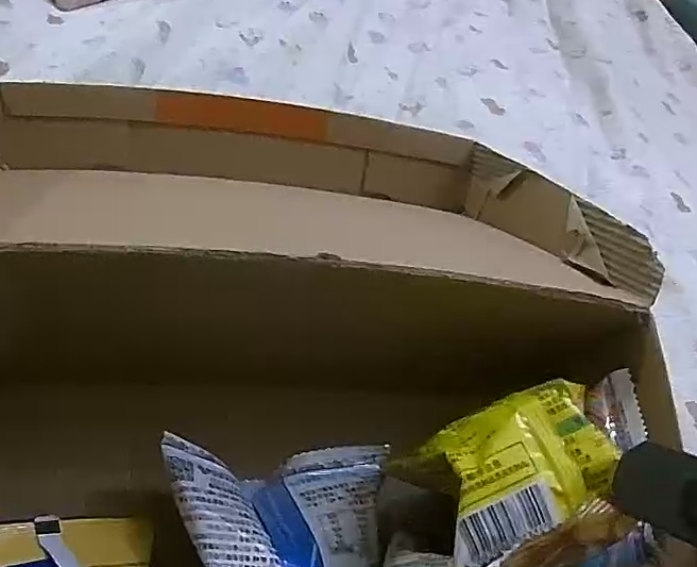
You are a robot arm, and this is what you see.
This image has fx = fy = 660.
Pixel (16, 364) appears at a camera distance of twenty-three centimetres.
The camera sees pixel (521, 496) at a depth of nineteen centimetres.
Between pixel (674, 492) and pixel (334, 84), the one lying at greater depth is pixel (334, 84).
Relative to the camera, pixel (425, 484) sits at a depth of twenty-four centimetres.
